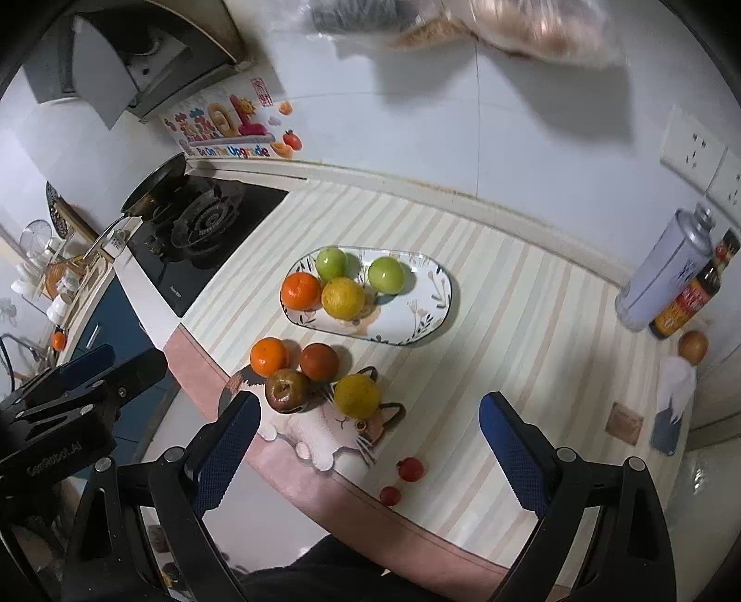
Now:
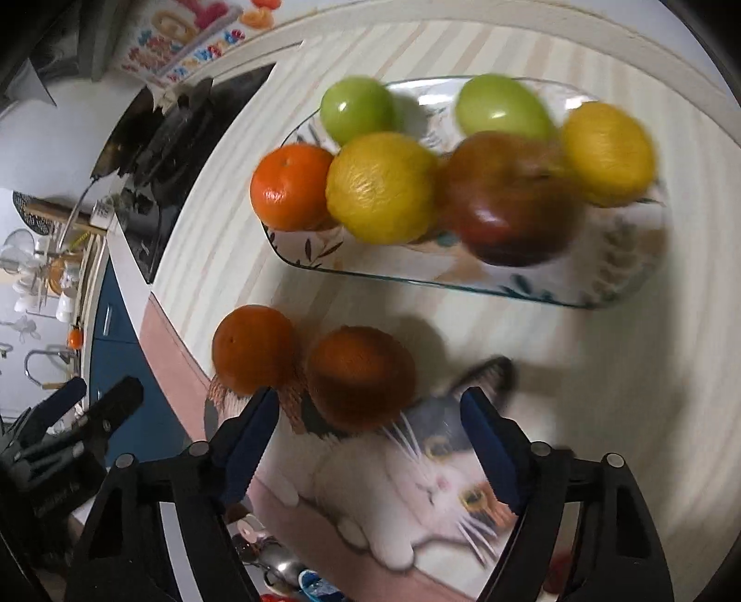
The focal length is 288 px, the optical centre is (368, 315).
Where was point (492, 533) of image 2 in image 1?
[370, 445]
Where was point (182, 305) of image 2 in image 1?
[212, 334]
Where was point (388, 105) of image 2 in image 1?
[344, 263]
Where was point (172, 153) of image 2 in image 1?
[210, 233]
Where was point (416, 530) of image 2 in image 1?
[335, 445]
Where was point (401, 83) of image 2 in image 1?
[351, 248]
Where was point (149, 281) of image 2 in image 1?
[180, 315]
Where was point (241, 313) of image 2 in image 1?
[270, 339]
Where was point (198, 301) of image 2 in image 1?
[227, 334]
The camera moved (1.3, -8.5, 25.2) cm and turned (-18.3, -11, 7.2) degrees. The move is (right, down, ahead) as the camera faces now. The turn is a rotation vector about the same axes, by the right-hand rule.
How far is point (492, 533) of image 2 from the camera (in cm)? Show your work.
Match in image 1: (370, 445)
Lens distortion: too large to triangulate
Estimated depth ≈ 12.4 cm
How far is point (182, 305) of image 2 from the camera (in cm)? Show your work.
Match in image 1: (212, 334)
Lens distortion: too large to triangulate
Estimated depth ≈ 28.4 cm
